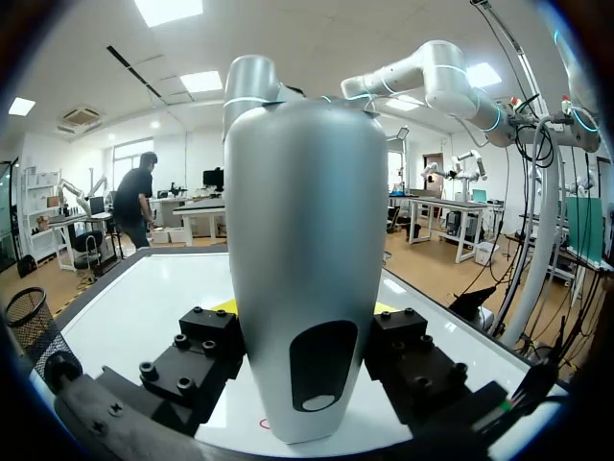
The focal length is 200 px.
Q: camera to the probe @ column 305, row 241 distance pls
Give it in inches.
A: Along the camera's viewing axis, the probe @ column 305, row 241 is 2.3 inches out.
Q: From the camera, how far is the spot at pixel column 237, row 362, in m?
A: The camera sees the spot at pixel column 237, row 362 at a depth of 0.077 meters.
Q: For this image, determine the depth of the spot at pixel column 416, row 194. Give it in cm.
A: The depth of the spot at pixel column 416, row 194 is 453.4 centimeters.
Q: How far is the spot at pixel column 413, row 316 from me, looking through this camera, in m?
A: The range from the camera to the spot at pixel column 413, row 316 is 0.078 meters.
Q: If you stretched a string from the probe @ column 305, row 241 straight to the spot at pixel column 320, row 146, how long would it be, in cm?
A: The estimated distance from the spot at pixel column 320, row 146 to the probe @ column 305, row 241 is 2.7 centimeters.
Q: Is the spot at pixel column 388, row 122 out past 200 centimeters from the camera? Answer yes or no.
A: Yes
